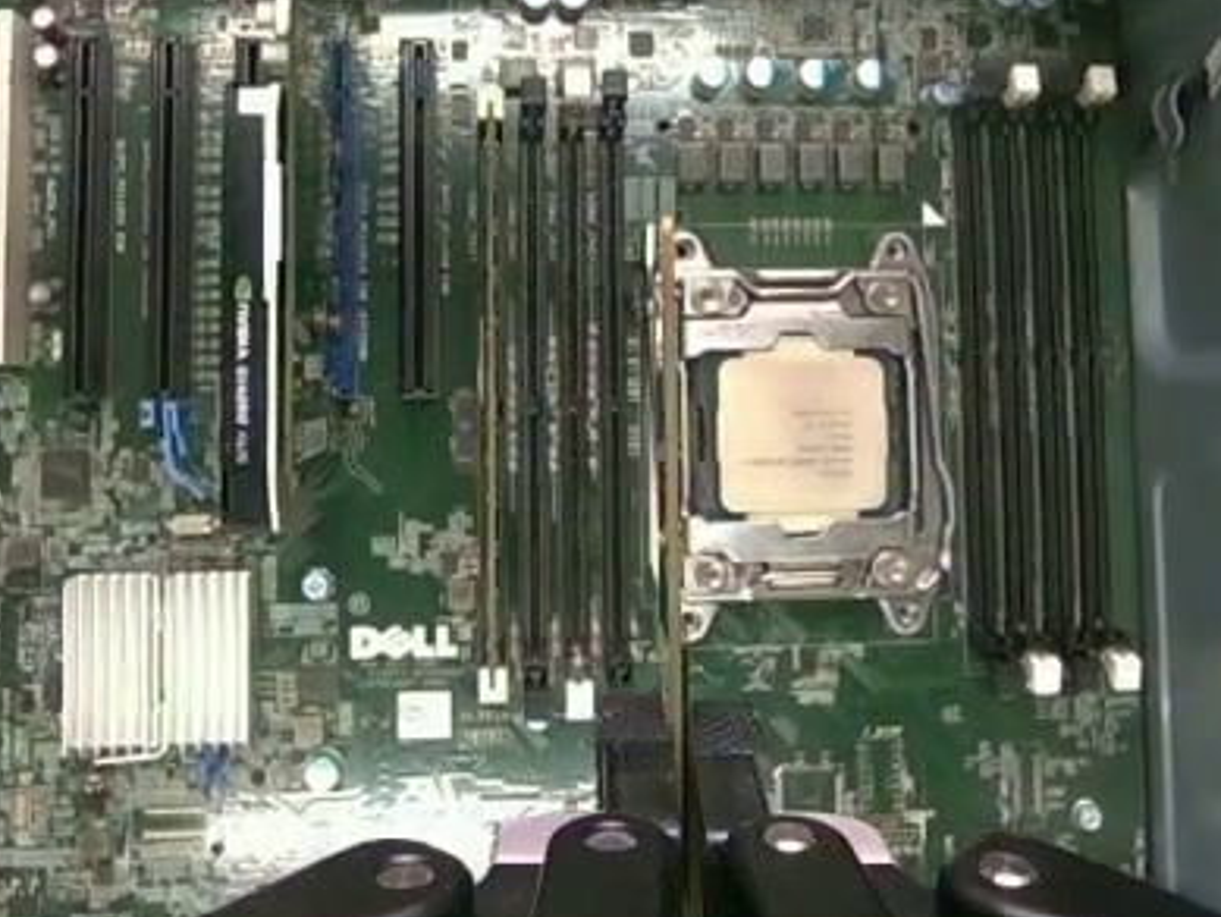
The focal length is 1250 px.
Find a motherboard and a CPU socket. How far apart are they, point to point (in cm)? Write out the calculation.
Motherboard: pixel (732, 447), depth ≈ 31.1 cm
CPU socket: pixel (814, 478), depth ≈ 31.2 cm
Offset in the image plane ≈ 2.2 cm
Depth offset = 31.2 − 31.1 = 0.1 cm
Total distance = √(offset in the image plane² + depth offset²) = √(2.2² + 0.1²) = 2.2 cm
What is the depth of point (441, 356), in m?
0.314
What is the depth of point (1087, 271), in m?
0.326
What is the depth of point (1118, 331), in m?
0.328
